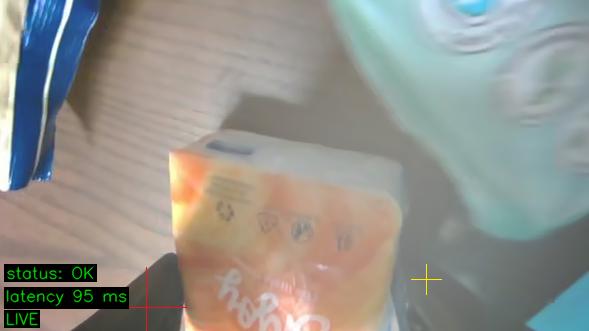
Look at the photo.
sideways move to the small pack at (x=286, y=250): Right: 0.2 centimeters.
